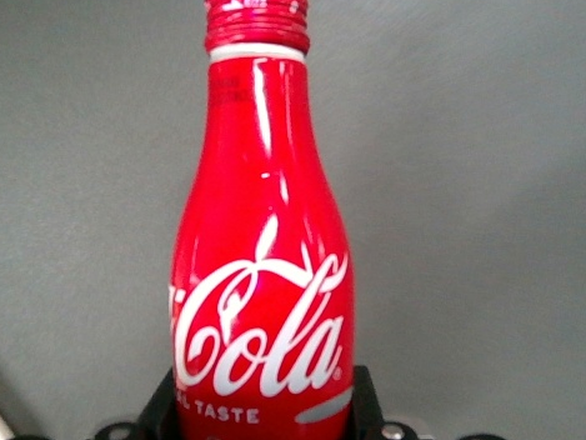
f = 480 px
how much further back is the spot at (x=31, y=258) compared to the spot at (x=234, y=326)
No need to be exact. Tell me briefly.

Around 0.12 m deeper.

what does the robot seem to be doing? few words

grasping or holding a Coke bottle

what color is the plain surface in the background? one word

grey

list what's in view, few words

red Coca-Cola bottle, black gripper-like parts, plain grey background

